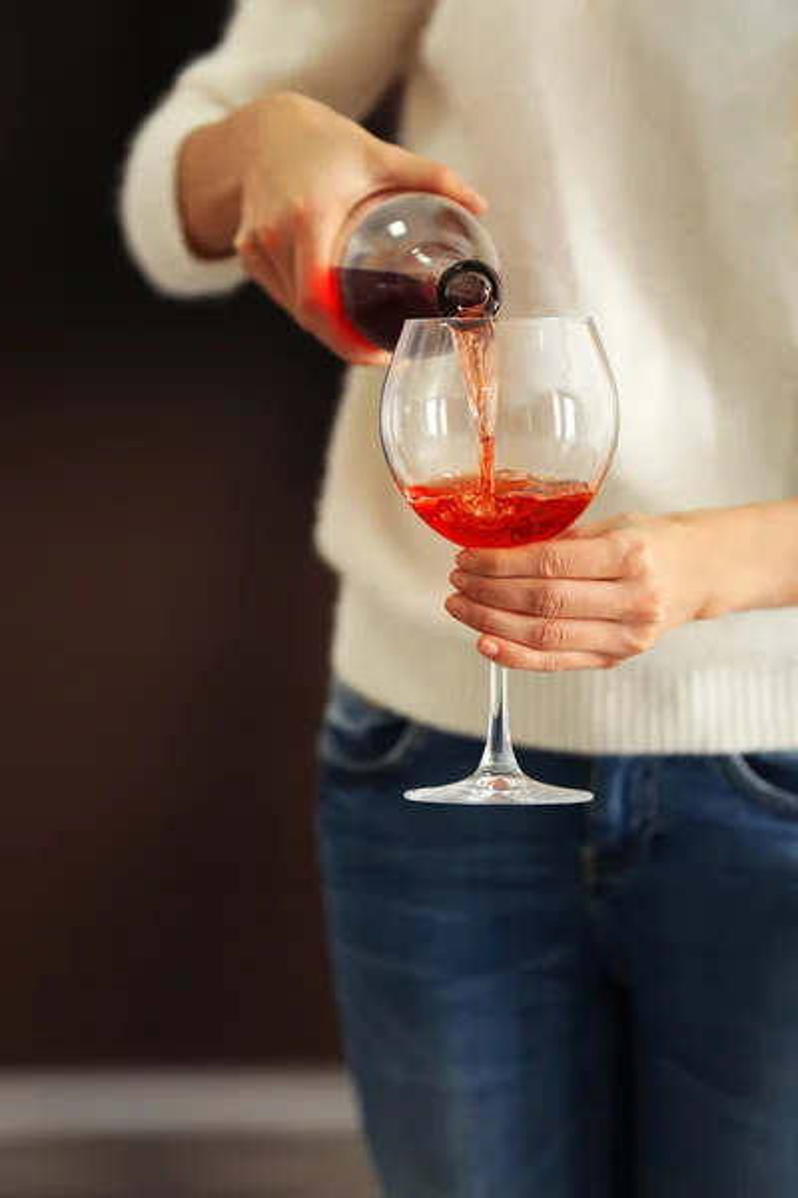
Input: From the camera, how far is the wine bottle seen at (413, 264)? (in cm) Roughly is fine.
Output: Looks like 104 cm.
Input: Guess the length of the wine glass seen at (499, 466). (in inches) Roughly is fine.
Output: Roughly 8 in.
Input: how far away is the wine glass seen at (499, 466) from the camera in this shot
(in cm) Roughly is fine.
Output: I'd say 98 cm.
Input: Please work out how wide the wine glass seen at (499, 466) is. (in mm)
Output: About 94 mm across.
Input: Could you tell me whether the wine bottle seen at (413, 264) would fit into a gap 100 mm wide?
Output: Yes.
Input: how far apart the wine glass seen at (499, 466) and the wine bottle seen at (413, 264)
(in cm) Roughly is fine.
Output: approx 12 cm
